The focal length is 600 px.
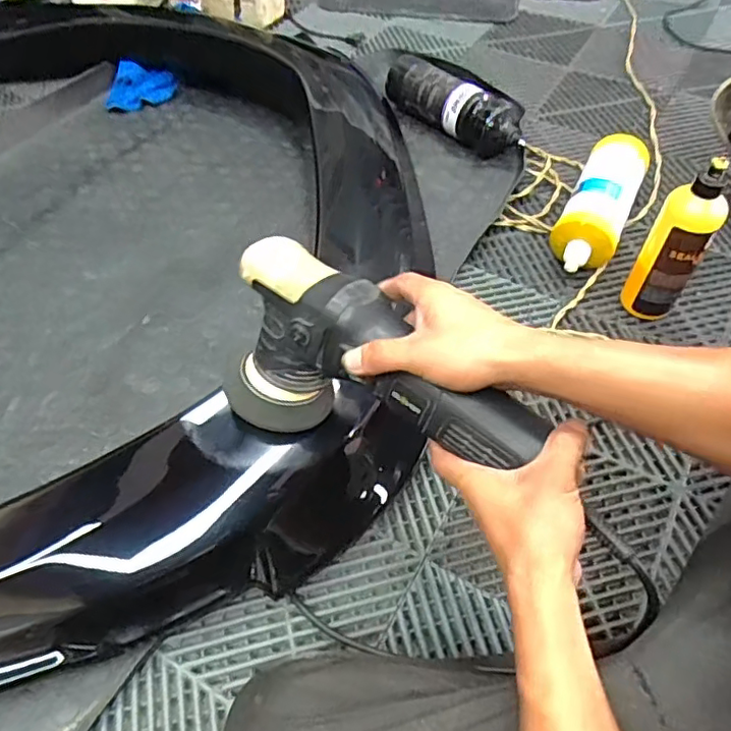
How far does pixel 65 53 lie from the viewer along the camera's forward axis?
108.0 cm

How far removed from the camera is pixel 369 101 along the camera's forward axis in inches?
39.55

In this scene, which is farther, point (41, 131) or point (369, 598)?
point (41, 131)

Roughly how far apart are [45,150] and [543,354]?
95.6cm

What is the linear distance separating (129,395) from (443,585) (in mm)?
411

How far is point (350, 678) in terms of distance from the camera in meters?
0.420

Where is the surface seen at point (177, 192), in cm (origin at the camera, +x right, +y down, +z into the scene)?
(-28.8, -26.5, 91.8)

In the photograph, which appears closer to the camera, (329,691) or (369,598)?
(329,691)

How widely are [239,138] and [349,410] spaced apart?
0.638 metres

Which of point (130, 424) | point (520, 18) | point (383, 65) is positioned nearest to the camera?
point (130, 424)

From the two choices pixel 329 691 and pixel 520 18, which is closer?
pixel 329 691

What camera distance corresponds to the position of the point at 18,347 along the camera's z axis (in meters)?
0.745

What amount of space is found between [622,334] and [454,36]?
777 millimetres

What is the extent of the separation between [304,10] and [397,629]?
4.056 feet

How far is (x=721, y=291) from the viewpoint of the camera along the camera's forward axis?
0.791 metres

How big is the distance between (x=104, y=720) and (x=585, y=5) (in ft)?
4.849

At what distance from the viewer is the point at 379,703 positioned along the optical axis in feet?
1.317

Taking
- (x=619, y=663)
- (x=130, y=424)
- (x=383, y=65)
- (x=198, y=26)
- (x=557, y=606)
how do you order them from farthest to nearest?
(x=383, y=65) > (x=198, y=26) > (x=130, y=424) > (x=619, y=663) > (x=557, y=606)

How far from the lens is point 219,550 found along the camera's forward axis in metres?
0.526

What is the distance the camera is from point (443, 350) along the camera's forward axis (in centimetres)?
40.8

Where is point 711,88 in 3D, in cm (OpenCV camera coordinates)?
(61.6, -49.5, 106.7)

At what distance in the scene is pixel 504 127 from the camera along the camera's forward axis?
0.898 m

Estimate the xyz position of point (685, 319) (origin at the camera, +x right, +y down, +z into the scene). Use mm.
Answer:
(408, -59, 762)
